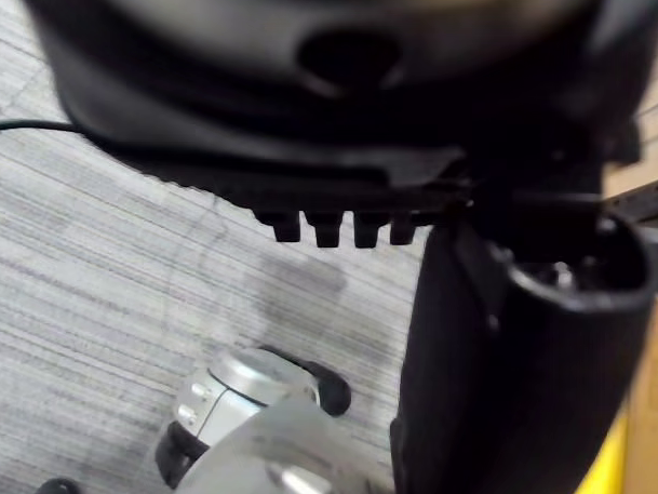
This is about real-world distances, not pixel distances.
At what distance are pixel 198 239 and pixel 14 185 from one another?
0.268 m

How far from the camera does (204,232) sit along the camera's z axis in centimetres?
54.3

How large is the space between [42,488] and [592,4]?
27.32 inches

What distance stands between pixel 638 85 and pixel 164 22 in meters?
0.066

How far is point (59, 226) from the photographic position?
0.513 metres

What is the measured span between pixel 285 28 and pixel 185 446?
273 millimetres

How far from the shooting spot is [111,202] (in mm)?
529

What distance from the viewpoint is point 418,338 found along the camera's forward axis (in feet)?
0.214

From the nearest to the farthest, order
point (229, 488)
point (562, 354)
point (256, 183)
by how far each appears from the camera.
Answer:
point (562, 354) < point (256, 183) < point (229, 488)

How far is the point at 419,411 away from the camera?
6.3cm

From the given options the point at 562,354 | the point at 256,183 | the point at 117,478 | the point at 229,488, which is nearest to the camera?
the point at 562,354

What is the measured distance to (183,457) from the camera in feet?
0.749

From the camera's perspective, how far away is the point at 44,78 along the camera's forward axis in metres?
0.539

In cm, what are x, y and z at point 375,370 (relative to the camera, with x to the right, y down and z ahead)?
(8.4, 22.1, 56.5)

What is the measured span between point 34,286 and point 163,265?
17.6 cm

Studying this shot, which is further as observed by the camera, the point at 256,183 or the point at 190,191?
the point at 190,191

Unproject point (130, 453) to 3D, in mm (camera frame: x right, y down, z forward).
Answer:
(-298, 311, 490)

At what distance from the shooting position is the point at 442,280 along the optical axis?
58 millimetres

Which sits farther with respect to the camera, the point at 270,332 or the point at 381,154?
the point at 270,332

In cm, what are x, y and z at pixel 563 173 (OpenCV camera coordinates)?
(4.0, -1.3, 5.4)

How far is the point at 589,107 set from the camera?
45 millimetres

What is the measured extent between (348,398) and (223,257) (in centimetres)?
31.0
